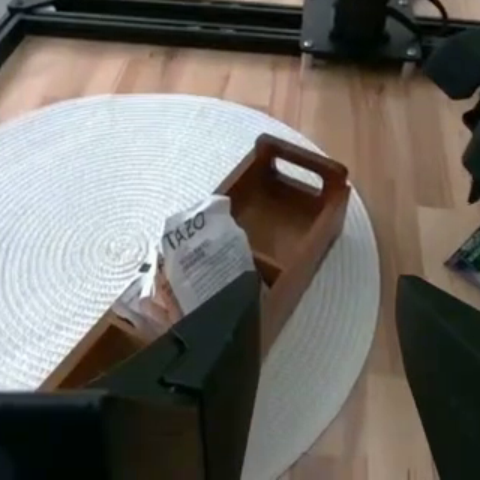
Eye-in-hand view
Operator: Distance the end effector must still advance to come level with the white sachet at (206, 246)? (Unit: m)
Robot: 0.147m
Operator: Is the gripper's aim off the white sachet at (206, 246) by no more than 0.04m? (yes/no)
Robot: no
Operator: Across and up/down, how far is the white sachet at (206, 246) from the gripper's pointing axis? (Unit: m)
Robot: left by 0.059m, then down by 0.052m
